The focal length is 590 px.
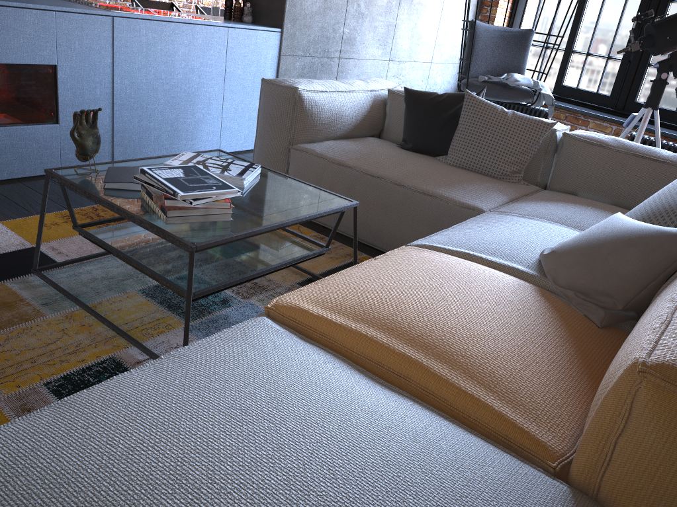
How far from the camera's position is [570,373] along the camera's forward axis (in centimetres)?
131

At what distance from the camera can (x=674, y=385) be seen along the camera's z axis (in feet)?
2.87

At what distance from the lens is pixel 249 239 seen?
2.21 m

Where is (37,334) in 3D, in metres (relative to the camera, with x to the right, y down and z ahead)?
(-0.91, 0.25, 1.77)

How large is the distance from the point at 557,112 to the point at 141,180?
4725 mm

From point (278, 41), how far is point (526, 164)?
2.02m

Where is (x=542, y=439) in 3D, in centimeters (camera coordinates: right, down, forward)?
(38, 35, 110)

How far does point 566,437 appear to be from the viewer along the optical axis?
113cm

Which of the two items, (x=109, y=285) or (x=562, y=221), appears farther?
(x=562, y=221)

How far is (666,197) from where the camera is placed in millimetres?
1907

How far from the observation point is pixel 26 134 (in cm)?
292

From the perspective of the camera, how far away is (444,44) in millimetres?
5791

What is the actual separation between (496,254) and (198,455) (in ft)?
4.06

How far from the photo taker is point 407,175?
2730 millimetres

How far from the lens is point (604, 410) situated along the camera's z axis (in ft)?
3.20

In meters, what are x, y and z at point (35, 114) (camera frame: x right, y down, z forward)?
(-1.52, -0.69, 2.94)

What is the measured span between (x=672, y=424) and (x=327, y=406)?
552 mm

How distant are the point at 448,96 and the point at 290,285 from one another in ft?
4.69

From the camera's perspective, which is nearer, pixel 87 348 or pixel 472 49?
pixel 87 348

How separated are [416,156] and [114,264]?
1.58 m

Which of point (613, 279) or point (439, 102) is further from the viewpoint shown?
point (439, 102)

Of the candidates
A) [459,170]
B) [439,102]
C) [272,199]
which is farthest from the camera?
[439,102]

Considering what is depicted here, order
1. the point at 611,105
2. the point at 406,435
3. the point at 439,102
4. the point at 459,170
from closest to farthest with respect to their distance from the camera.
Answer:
the point at 406,435
the point at 459,170
the point at 439,102
the point at 611,105
